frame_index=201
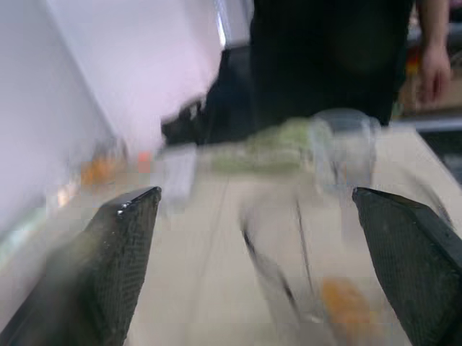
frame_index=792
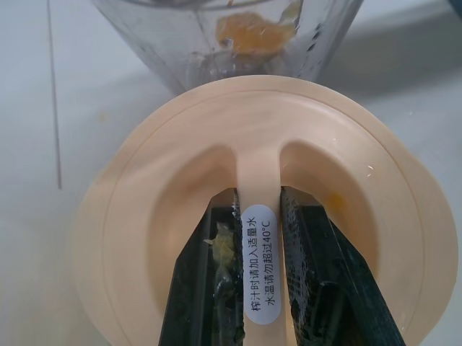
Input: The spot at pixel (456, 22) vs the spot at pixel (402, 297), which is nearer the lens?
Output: the spot at pixel (402, 297)
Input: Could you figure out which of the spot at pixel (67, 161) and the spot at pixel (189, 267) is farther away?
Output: the spot at pixel (67, 161)
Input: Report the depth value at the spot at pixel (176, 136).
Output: 110 millimeters
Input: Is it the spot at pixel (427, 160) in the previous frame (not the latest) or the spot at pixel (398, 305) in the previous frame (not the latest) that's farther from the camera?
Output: the spot at pixel (427, 160) in the previous frame (not the latest)
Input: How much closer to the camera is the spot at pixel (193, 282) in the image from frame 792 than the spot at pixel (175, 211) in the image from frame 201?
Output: 470 millimeters
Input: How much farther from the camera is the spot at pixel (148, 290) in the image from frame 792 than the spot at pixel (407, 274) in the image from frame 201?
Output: 27 millimeters
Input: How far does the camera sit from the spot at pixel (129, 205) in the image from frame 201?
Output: 76 millimeters
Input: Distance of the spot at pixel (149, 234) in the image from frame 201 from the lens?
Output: 88 millimeters
